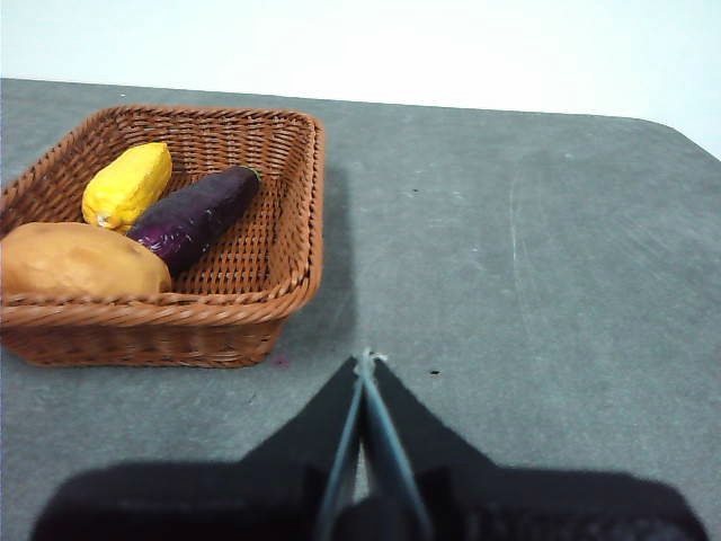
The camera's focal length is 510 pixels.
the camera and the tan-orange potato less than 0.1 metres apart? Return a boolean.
False
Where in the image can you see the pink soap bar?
Not in view
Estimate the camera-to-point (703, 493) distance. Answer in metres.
0.242
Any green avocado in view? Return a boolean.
False
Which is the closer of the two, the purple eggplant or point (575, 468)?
point (575, 468)
